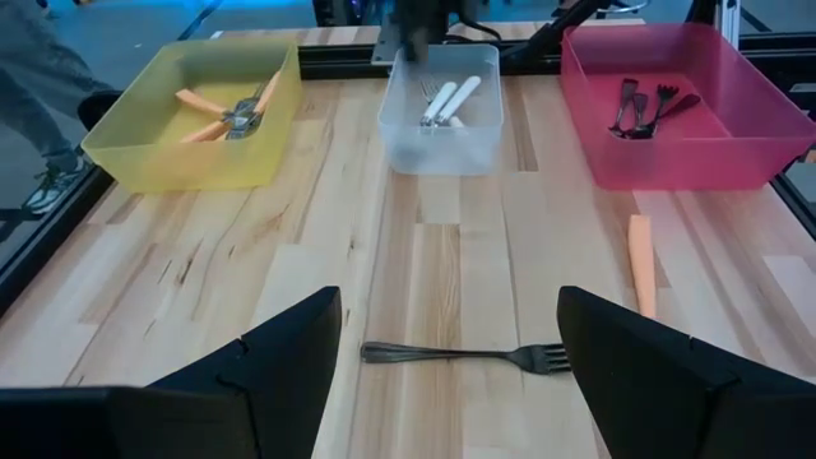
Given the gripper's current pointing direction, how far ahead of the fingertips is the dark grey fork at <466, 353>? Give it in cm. 16.8 cm
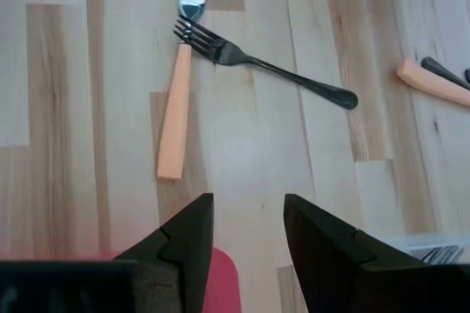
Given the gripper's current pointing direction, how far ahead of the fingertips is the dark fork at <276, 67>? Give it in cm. 16.6 cm
